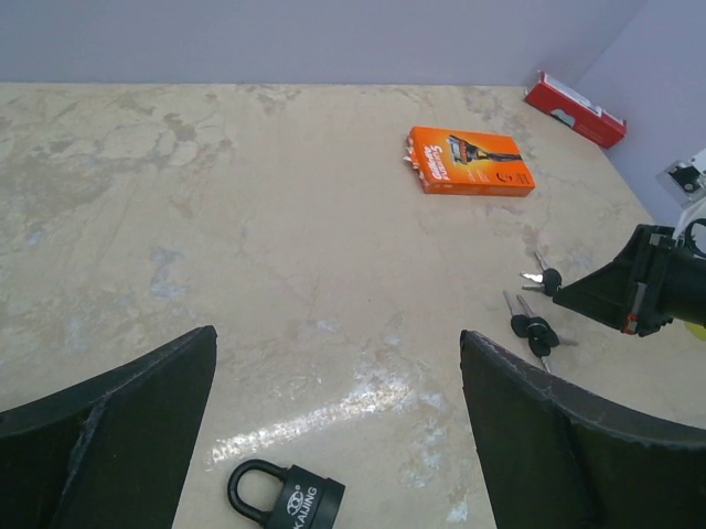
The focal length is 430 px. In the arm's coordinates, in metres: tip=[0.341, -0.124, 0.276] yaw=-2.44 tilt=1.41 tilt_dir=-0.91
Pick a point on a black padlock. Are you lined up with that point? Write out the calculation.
Black padlock: at (307, 504)
Going straight down, the gripper lands at: (260, 457)
Offset right in the image: about 0.037 m
Offset up in the image: about -0.037 m
Image right, in the arm's axes = (cos(yaw), sin(yaw)) = (cos(-2.44), sin(-2.44)) = (-0.764, -0.645)
Image up, in the arm's axes = (-sin(yaw), cos(yaw)) = (0.645, -0.764)
Move = offset right * image right + offset up * image up = 0.037 * (-0.764, -0.645) + (-0.037) * (0.645, -0.764) = (-0.052, 0.004) m
Target = tip + move = (0.341, -0.124) + (-0.052, 0.004) = (0.289, -0.120) m
Distance to move = sqrt((-0.052)^2 + 0.004^2) = 0.052 m
Lined up (within 0.02 m)? 0.052 >= 0.02, so no
